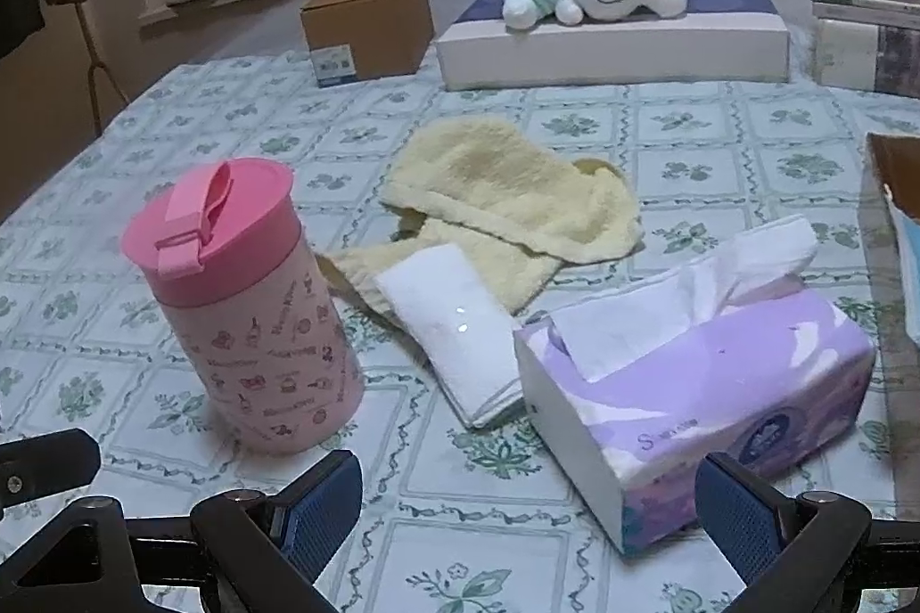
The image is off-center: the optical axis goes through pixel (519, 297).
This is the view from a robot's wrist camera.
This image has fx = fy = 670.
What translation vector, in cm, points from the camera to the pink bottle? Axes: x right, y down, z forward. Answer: (-12.6, -2.3, 25.4)
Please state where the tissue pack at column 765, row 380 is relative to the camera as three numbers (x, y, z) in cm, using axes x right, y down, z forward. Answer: (9.2, 2.9, 24.7)
